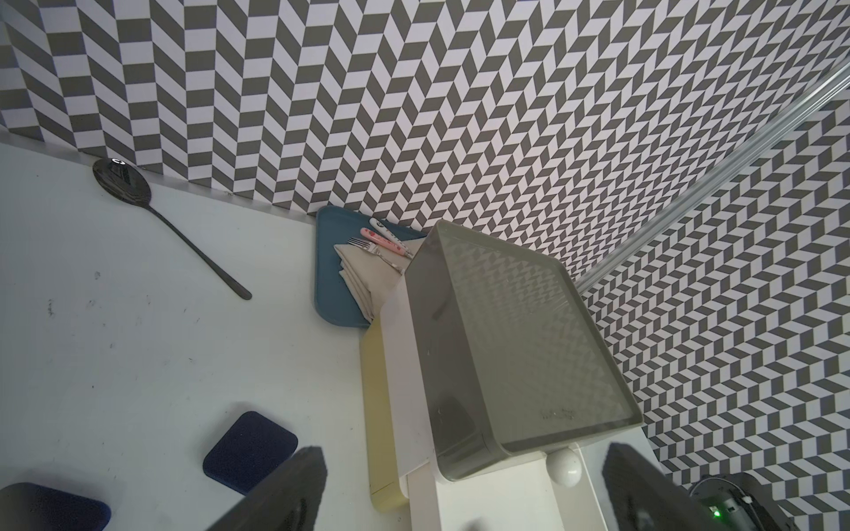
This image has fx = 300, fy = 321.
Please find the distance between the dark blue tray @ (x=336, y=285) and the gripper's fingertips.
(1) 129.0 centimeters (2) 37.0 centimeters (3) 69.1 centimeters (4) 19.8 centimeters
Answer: (2) 37.0 centimeters
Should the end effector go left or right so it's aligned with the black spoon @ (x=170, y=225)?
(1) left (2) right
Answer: (1) left
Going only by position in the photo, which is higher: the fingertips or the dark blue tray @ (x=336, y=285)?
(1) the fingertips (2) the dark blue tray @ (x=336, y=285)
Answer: (2) the dark blue tray @ (x=336, y=285)
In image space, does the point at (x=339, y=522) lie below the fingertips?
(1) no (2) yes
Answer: (2) yes
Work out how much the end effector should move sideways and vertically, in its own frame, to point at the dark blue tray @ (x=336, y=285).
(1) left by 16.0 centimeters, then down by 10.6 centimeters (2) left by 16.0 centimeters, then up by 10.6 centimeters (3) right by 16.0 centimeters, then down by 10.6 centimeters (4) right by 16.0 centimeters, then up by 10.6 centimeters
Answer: (1) left by 16.0 centimeters, then down by 10.6 centimeters
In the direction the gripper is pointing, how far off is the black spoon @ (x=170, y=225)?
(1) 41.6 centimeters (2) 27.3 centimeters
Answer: (2) 27.3 centimeters
